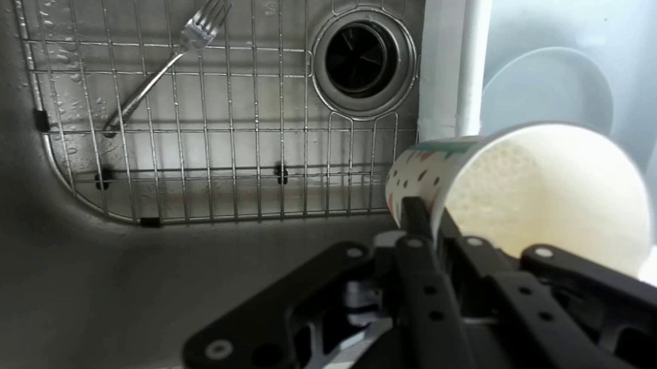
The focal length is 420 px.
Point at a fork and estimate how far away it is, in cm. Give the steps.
Location: (201, 27)
Edge pixels: (107, 137), (226, 0)
Size in the image = sqrt((226 - 107)^2 + (137 - 0)^2) = 181 px
Physical size ≈ 18.9 cm
Depth = focal length * physical size / size in the image = 420 * 18.9 / 181 = 43.9 cm
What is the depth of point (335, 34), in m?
0.460
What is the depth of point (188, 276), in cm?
41.4
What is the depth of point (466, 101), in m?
0.313
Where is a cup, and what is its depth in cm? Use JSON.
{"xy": [536, 184], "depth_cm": 21.2}
